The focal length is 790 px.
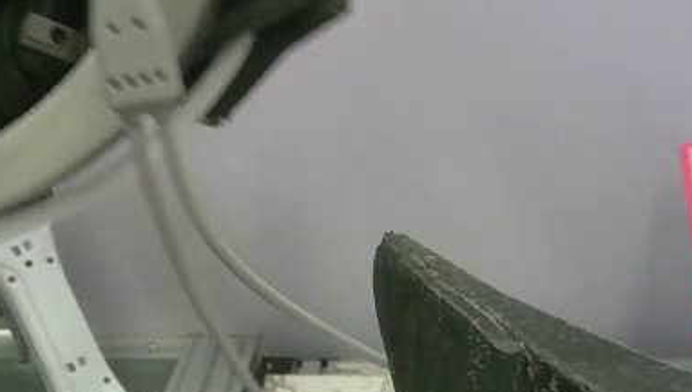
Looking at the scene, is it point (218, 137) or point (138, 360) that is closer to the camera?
point (218, 137)

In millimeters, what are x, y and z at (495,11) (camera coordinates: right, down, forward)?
(129, -164, 729)

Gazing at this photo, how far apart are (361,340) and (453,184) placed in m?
0.228

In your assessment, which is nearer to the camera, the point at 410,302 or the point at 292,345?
the point at 410,302

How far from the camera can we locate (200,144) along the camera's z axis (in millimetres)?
827

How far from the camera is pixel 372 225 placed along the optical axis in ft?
2.804

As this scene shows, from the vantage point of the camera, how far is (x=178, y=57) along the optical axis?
216 millimetres

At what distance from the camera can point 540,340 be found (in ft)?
0.321

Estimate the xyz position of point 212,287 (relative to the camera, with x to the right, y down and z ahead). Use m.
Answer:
(-0.158, 0.108, 0.927)

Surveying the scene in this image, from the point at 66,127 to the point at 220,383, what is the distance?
0.728m

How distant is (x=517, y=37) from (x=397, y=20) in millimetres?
105

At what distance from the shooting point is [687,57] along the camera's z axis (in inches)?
29.02

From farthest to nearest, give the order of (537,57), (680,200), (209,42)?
1. (680,200)
2. (537,57)
3. (209,42)

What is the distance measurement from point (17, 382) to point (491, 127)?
634 millimetres

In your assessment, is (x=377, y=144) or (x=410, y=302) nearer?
(x=410, y=302)

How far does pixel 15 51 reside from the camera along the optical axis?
0.991 ft

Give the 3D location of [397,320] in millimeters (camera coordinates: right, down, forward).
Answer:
(8, 21, 138)

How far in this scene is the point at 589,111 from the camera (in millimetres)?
769

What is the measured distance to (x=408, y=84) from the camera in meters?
0.772

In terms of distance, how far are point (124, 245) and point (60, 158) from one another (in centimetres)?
74.1

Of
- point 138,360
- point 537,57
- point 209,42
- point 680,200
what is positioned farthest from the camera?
point 138,360

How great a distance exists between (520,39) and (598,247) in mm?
232

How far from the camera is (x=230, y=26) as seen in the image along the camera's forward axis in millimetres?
212
